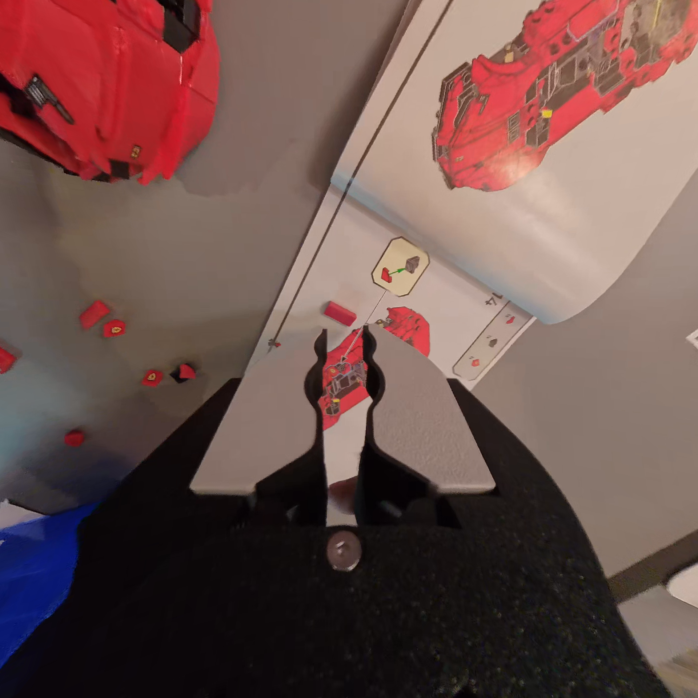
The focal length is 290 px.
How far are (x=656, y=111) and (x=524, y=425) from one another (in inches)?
6.38

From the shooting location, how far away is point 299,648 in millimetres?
40

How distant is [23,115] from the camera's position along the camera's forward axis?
0.257 feet

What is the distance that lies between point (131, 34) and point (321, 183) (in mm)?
72

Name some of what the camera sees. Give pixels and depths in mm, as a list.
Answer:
- booklet (434, 234): 126 mm

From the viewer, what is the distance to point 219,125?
0.124 meters

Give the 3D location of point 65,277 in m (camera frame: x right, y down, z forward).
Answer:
(-0.148, -0.037, 0.153)

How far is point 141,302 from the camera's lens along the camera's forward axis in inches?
6.25

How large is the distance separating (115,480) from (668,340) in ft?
1.220

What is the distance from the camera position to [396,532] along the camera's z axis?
53mm

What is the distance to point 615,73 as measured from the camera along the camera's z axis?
108 mm

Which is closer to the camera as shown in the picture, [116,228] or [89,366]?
[116,228]

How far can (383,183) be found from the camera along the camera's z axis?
116 millimetres

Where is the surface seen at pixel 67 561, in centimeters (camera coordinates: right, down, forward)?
(-16.6, 12.5, 17.2)

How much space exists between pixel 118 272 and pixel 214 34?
113 millimetres

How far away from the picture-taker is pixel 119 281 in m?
0.154

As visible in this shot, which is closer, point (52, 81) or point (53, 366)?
point (52, 81)

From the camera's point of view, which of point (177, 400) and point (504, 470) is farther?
point (177, 400)
